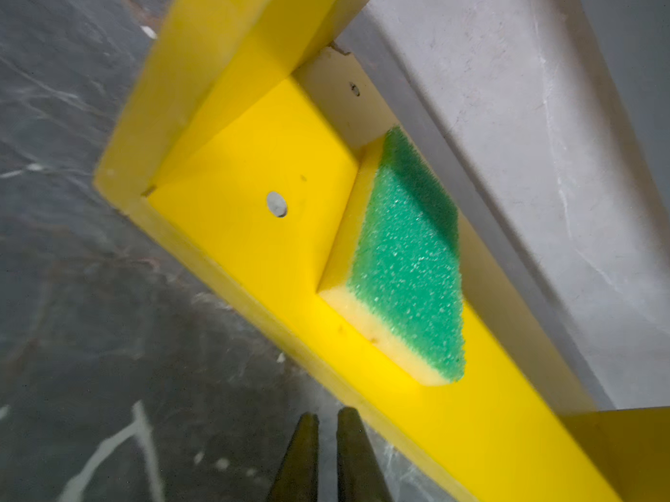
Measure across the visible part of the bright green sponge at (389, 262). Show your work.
Real size ≈ 11.2 cm
Opposite edges: (387, 131), (392, 360)
Size in pixels = sqrt((392 - 387)^2 + (360 - 131)^2) = 229 px
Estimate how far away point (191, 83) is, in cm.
6.2
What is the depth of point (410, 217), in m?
0.154
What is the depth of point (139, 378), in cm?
8.3
